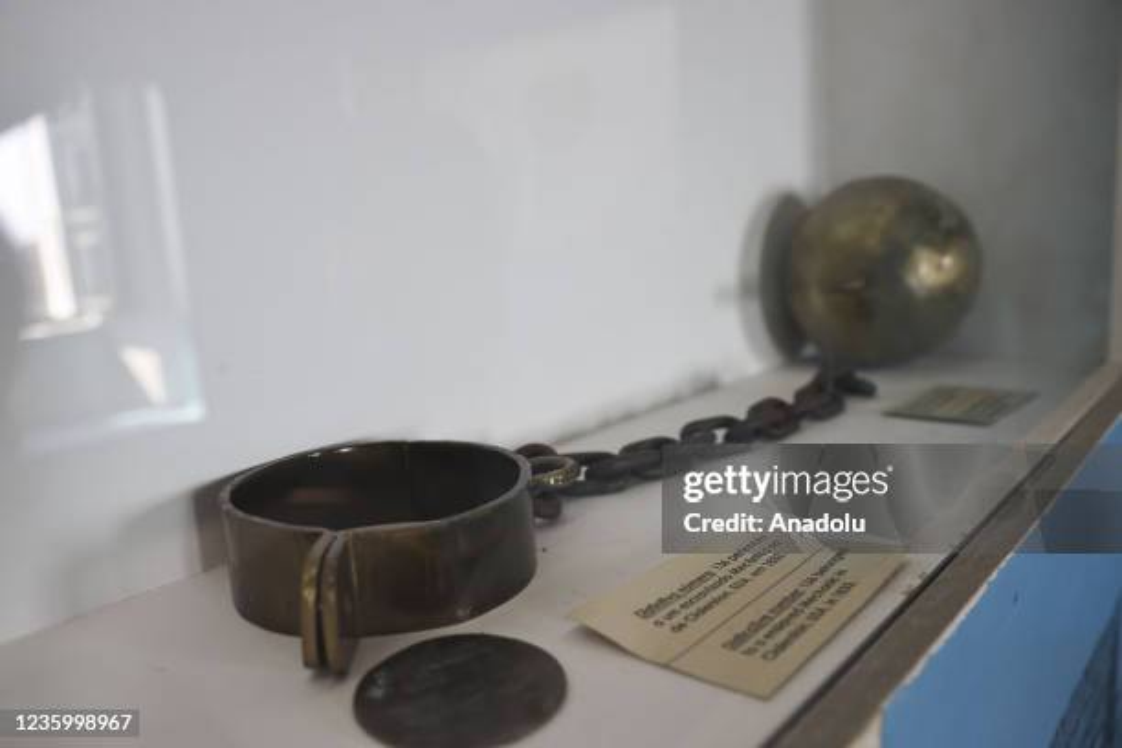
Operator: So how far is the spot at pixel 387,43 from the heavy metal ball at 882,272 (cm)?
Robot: 37.2 cm
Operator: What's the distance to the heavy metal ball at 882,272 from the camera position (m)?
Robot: 1.002 m
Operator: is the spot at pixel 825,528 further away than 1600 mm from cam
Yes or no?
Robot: no
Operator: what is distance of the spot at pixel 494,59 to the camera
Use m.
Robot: 0.864 m
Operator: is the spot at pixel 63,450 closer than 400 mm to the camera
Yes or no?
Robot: no
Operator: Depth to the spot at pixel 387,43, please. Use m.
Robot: 0.804 m
